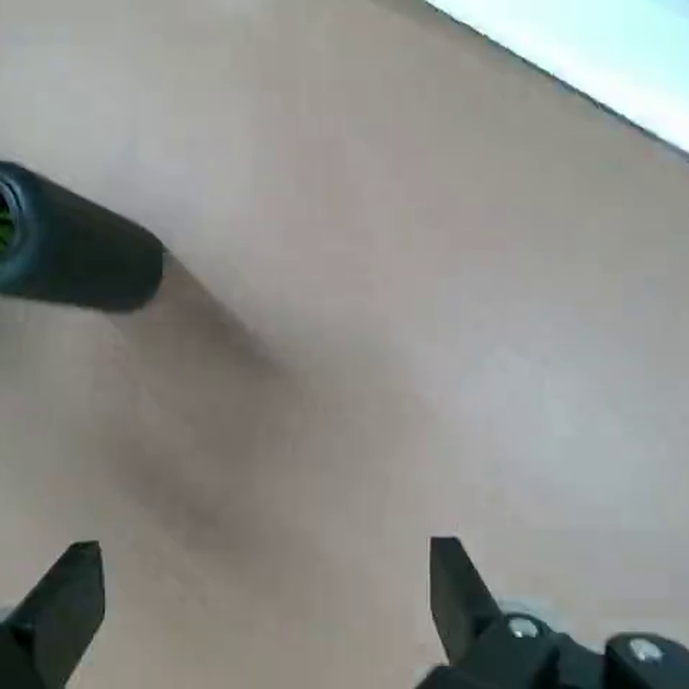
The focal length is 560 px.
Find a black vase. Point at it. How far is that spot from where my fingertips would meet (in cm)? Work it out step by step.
Where the fingertips would meet: pixel (271, 541), depth ≈ 15.6 cm
Black vase: pixel (75, 251), depth ≈ 40.6 cm
Forward = object depth - fingertip depth = 40.6 - 15.6 = 25.0 cm
Right of the fingertips ≈ -15.8 cm
Down from the fingertips ≈ -12.4 cm
Total distance = √(forward² + right² + down²) = √(25.0² + (-15.8)² + (-12.4)²) = 32.1 cm
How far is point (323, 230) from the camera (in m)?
0.52
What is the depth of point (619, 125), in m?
0.47
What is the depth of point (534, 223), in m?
0.49
